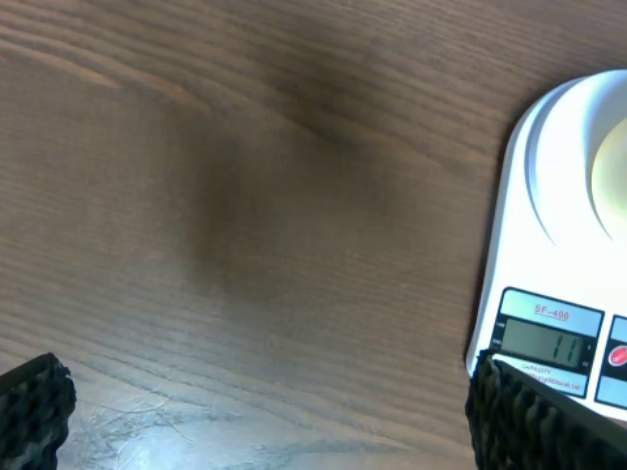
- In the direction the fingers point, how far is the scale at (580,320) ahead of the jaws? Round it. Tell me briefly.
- 14 cm along the approach axis.
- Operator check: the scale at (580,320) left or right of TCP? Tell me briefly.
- From what I can see, right.
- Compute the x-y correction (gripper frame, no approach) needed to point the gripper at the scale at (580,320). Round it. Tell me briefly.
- You'd move 19 cm right and 9 cm down.
